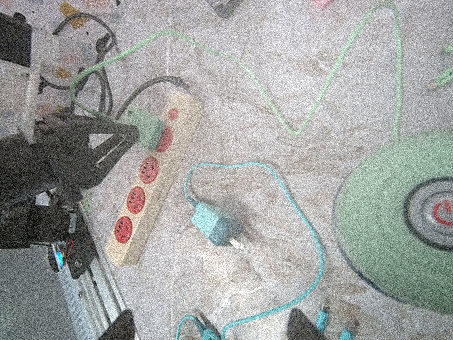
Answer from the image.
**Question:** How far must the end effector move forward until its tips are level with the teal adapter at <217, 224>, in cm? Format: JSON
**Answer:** {"estimate_cm": 13}

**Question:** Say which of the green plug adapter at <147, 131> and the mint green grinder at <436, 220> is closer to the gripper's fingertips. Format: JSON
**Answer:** {"estimate": "mint green grinder"}

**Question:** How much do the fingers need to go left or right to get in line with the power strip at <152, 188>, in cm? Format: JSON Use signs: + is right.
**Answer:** {"right_cm": -8}

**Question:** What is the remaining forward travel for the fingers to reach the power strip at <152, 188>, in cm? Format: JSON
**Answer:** {"estimate_cm": 22}

